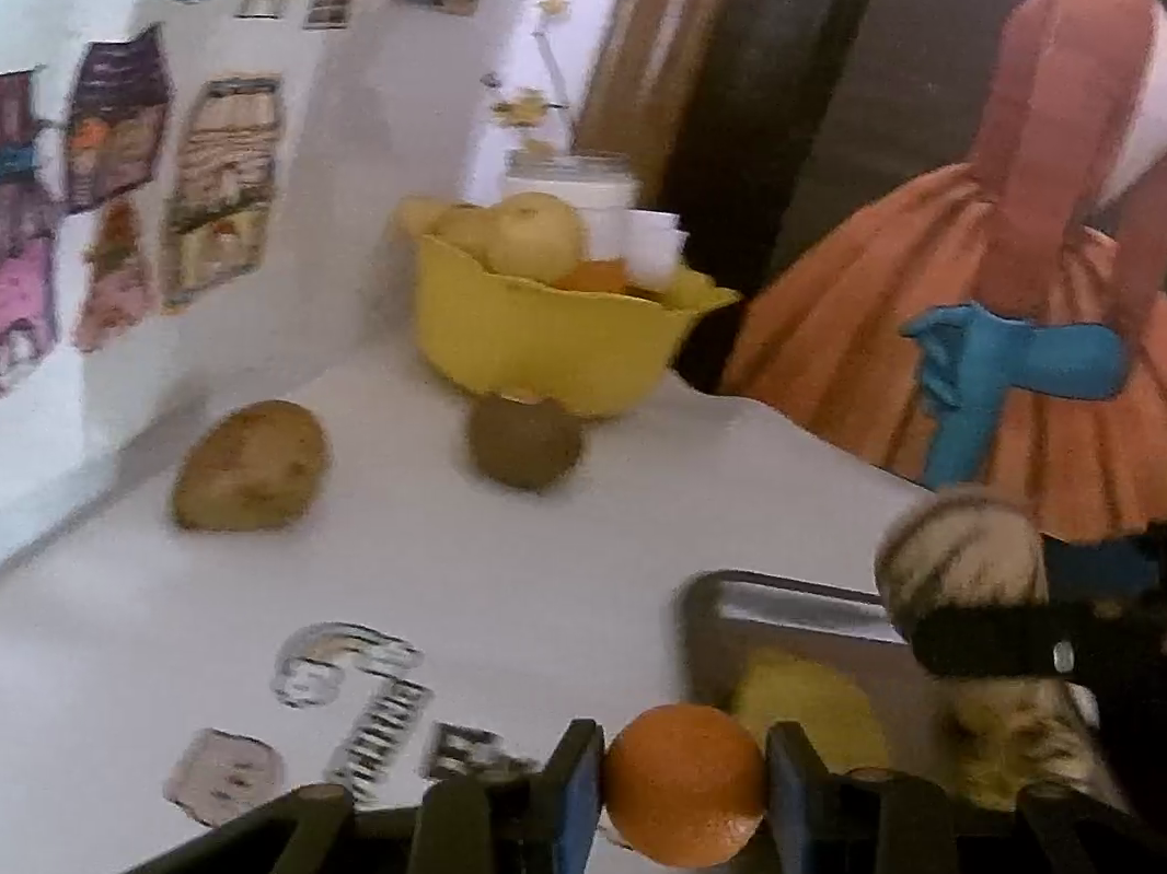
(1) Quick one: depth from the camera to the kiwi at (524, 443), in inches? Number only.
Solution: 16
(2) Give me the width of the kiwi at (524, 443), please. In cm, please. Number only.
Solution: 6
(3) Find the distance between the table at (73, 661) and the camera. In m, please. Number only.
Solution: 0.22
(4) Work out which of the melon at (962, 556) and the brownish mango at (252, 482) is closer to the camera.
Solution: melon
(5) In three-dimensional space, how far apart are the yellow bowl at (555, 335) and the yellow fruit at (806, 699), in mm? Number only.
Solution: 257
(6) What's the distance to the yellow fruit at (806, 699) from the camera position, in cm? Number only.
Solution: 27
